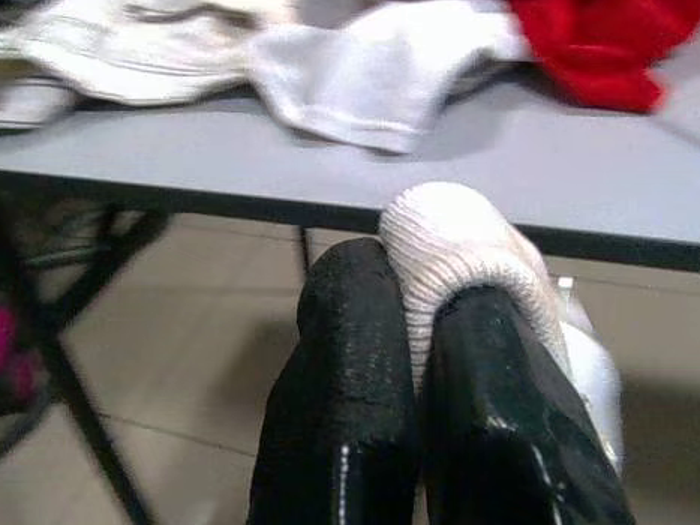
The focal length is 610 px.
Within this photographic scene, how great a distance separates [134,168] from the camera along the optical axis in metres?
0.334

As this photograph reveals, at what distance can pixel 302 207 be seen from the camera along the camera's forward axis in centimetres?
29.4

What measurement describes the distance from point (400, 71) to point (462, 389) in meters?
0.281

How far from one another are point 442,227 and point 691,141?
0.876 feet

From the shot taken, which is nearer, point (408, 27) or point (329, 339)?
point (329, 339)

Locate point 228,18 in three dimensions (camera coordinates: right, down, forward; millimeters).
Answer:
(-89, -179, 441)

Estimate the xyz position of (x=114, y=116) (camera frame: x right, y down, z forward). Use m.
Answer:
(-0.149, -0.093, 0.385)

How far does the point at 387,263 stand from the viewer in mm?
82

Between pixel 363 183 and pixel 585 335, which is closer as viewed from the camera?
pixel 585 335

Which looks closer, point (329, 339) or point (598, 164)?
point (329, 339)

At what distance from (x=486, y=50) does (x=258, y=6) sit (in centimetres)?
18.9

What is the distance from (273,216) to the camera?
0.303m

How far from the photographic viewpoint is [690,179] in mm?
268

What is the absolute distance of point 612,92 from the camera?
1.047 ft

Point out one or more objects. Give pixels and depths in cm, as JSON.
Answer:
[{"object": "white garment", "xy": [457, 258], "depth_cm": 7.5}]

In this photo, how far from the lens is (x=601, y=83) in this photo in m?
0.321

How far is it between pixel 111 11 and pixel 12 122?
12.2cm

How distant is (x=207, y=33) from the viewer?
42.9 centimetres
